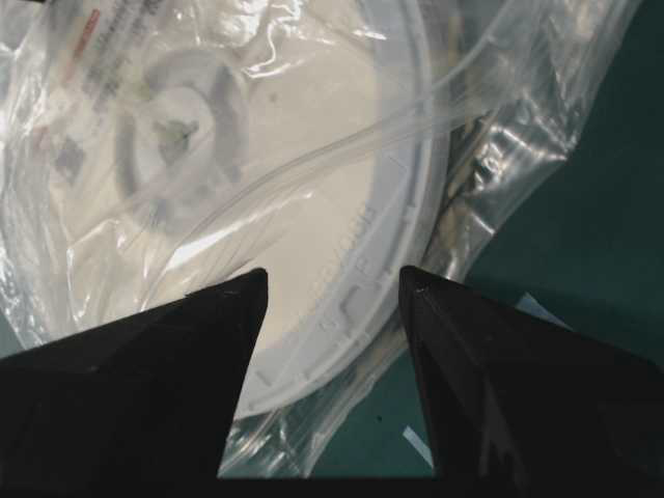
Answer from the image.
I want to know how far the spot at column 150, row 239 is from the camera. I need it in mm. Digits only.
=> 219
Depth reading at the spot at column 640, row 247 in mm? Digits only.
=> 149
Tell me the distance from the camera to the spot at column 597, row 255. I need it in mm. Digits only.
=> 153
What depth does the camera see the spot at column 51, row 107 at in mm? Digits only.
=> 247
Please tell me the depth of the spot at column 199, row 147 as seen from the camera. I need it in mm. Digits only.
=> 207
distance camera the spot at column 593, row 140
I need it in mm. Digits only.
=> 154
